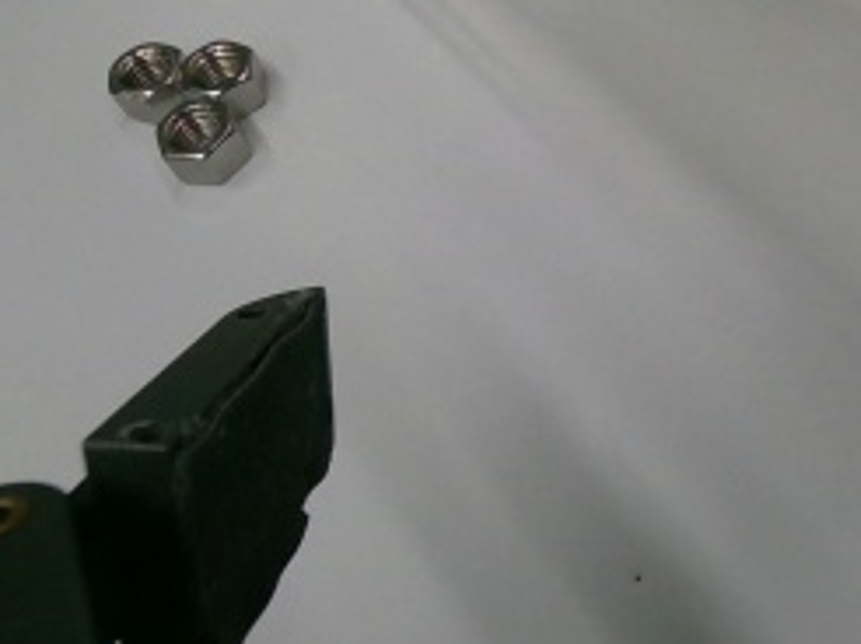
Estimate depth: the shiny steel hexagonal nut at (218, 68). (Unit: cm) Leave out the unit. 22.0
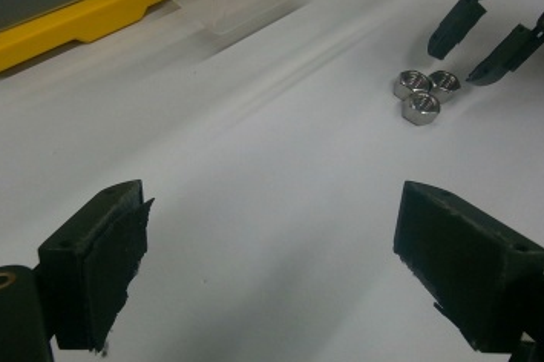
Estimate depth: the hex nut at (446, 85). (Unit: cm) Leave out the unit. 24.1
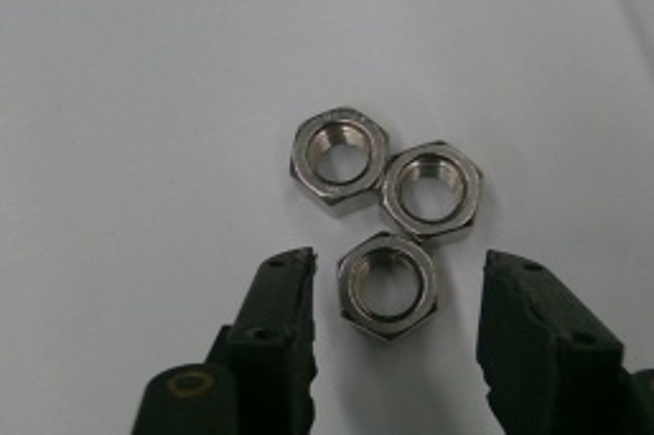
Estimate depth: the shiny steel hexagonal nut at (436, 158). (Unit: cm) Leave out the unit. 12.1
